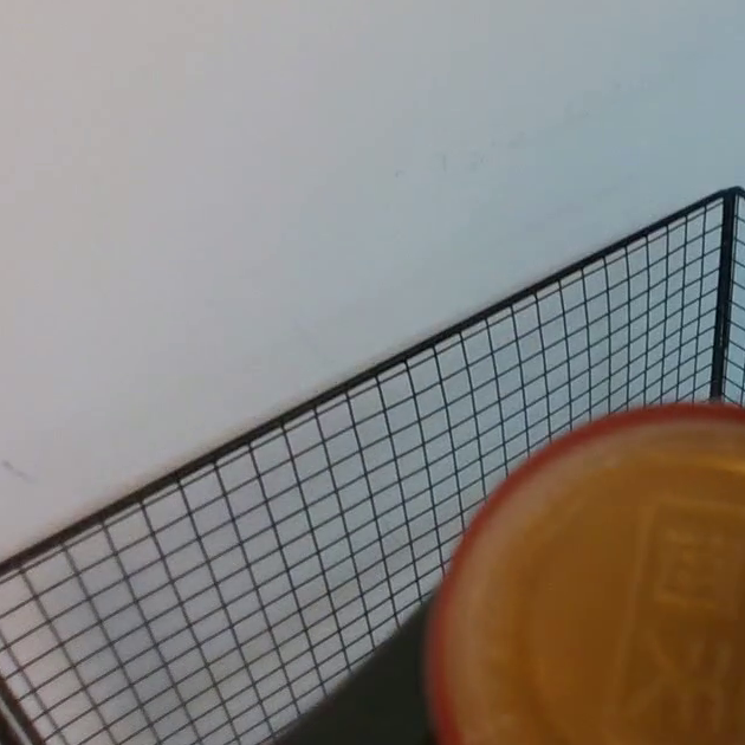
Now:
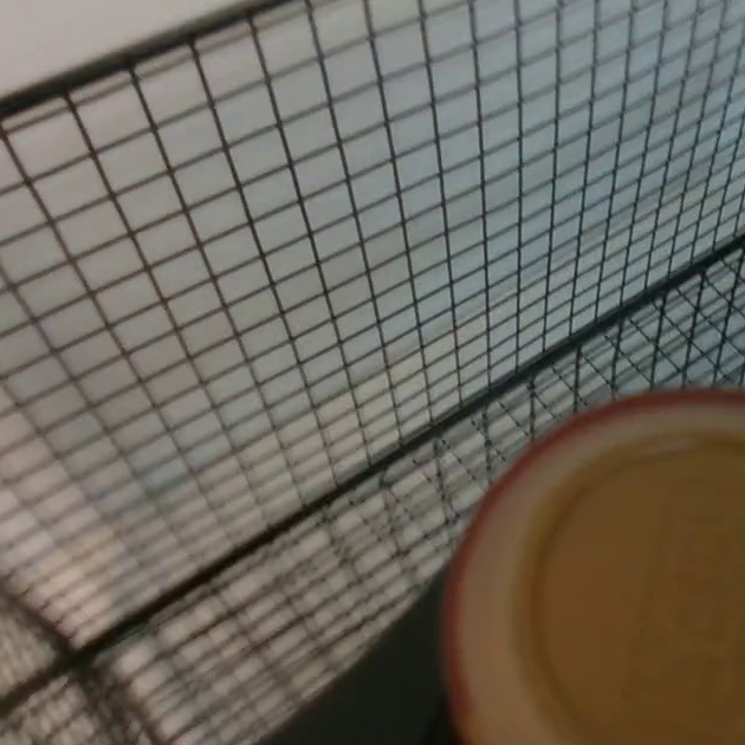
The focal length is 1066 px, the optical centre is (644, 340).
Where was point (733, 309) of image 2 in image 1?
hidden
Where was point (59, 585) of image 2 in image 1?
out of view
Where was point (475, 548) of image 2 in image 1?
on the gripper
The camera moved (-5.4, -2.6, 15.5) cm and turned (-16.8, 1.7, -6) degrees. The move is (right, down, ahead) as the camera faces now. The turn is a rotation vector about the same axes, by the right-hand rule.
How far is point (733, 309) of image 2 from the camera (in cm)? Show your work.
Match in image 1: hidden, so can't triangulate
Depth ≈ 50.7 cm
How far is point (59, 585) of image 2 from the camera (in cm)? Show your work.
Match in image 1: out of view, so can't triangulate
Depth ≈ 39.7 cm
